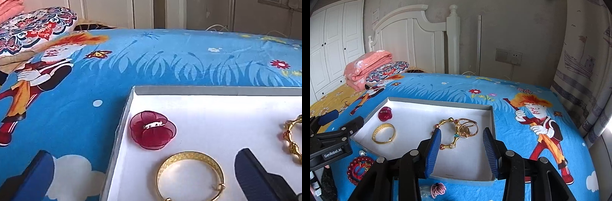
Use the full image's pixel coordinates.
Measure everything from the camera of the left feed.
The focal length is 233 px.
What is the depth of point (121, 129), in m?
0.215
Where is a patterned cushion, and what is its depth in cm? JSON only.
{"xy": [29, 34], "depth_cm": 61.5}
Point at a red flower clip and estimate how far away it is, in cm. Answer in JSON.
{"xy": [153, 130], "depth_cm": 22.0}
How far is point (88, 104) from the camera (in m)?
0.298
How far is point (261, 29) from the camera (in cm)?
75.5
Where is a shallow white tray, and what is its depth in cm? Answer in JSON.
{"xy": [236, 92], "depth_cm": 26.1}
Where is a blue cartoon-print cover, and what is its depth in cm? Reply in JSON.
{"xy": [183, 64], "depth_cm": 37.5}
